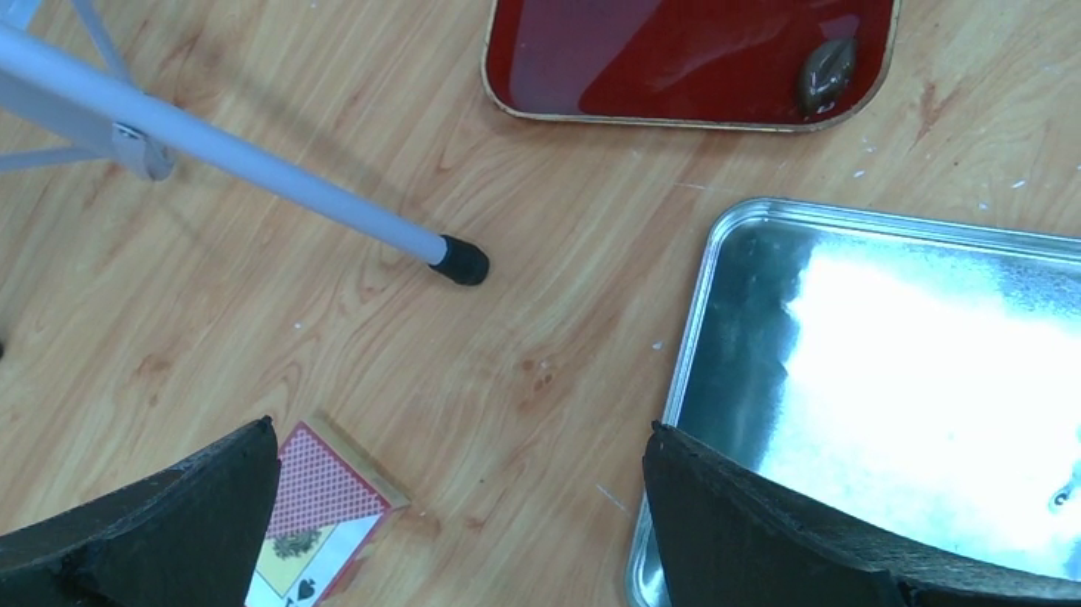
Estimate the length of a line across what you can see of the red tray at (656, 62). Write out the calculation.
Physical size ≈ 17.0 cm
Edges: (483, 65), (888, 65)
Size in pixels = 888 - 483 = 405 px
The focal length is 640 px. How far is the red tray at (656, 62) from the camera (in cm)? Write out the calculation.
Depth = focal length * physical size / size in pixels = 640 * 17.0 / 405 = 26.9 cm
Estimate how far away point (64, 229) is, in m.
0.402
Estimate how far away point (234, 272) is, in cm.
35.7
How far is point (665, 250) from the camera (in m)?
0.284
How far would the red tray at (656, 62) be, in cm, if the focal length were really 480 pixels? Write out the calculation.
Depth = focal length * physical size / size in pixels = 480 * 17.0 / 405 = 20.1 cm
